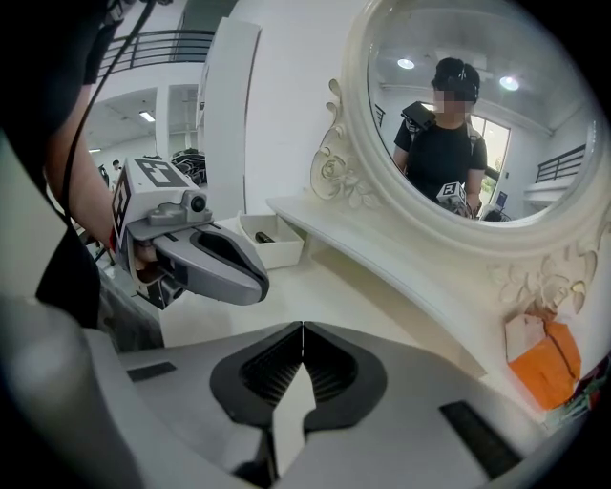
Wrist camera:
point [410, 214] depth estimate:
212 mm
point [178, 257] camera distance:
89 mm
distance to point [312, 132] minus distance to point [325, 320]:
163 mm
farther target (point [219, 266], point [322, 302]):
Point [322, 302]
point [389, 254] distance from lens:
228 mm
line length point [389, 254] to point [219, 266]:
247 mm
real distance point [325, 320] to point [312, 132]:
504 mm
